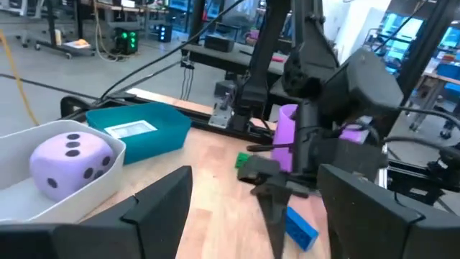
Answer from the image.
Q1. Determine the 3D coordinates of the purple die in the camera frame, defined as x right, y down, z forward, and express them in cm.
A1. (-21.4, 3.6, 31.0)

